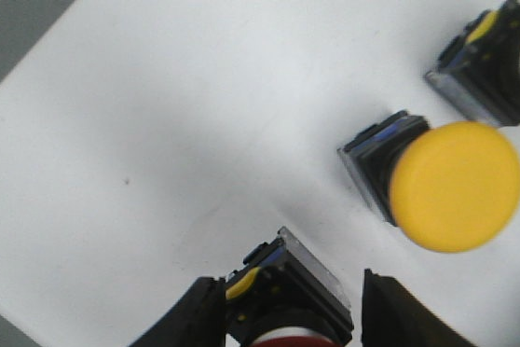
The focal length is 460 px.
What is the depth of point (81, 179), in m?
0.193
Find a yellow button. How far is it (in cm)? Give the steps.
Pixel: (456, 182)
Edge pixels: (456, 123), (456, 251)
Span in pixels = 251 - 123 = 128 px
True span ≈ 3.7 cm
Depth = focal length * true span / span in pixels = 460 * 3.7 / 128 = 13.3 cm
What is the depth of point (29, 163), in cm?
18.9
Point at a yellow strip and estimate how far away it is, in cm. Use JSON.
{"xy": [234, 291], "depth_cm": 15.1}
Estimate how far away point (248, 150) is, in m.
0.197
